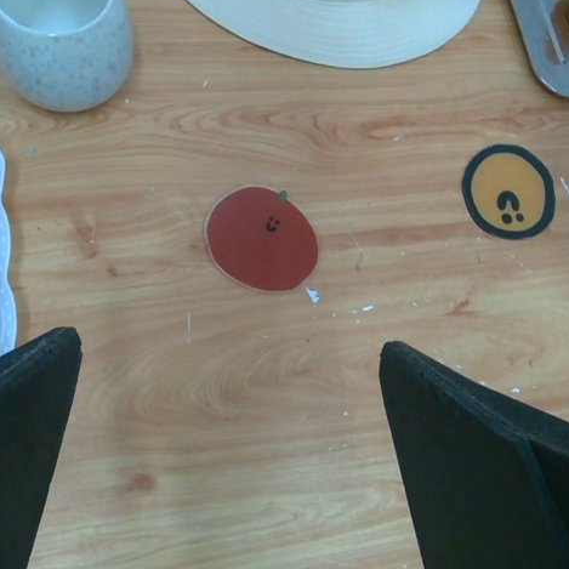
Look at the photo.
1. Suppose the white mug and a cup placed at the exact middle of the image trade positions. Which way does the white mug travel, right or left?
right
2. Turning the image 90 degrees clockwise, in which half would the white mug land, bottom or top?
top
